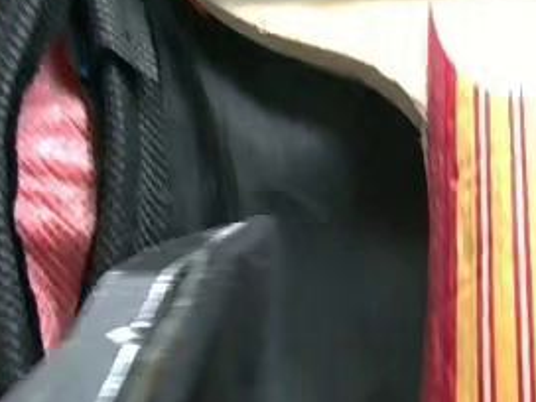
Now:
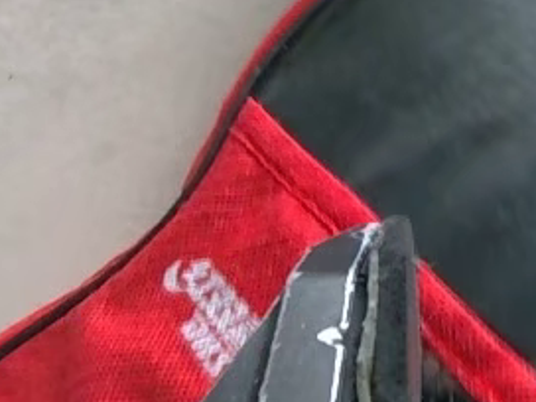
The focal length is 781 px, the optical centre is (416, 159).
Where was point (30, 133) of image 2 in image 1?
out of view
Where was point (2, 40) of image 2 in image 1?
out of view
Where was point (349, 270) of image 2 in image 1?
on the gripper
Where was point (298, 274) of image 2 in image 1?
on the gripper
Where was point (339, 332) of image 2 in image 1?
on the gripper
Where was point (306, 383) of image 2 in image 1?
on the gripper
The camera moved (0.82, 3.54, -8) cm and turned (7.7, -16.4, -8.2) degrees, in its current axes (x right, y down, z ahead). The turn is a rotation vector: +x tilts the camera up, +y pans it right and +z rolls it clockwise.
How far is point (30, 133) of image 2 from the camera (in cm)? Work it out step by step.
Match in image 1: out of view, so can't triangulate
Depth by eye ≈ 23.9 cm
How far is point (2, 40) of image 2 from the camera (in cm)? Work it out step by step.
Match in image 1: out of view, so can't triangulate
Depth by eye ≈ 27.0 cm
